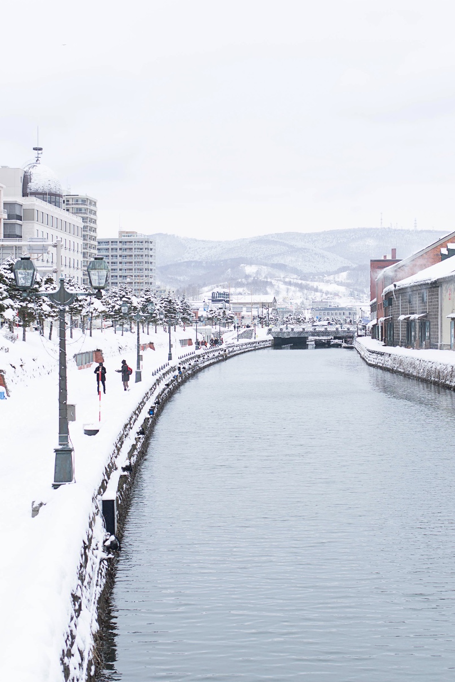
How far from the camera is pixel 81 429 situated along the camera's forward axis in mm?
31589

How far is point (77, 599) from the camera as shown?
1275 centimetres

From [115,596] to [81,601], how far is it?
408 cm

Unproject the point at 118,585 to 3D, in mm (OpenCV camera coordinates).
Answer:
(-2014, 4532, 17841)

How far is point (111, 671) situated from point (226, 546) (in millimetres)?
6670

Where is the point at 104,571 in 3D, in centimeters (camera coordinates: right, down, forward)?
(-225, 424, 1774)

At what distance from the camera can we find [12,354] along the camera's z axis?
58.1 meters

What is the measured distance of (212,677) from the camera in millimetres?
12931

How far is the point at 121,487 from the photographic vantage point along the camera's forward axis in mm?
24809

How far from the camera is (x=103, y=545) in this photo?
61.3 ft

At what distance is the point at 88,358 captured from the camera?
73.8 m

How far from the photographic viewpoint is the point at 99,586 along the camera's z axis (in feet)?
53.6

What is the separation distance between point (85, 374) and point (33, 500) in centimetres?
4575

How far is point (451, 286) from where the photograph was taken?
78.0 m

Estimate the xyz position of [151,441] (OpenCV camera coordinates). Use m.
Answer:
(-3.16, 4.23, 40.12)
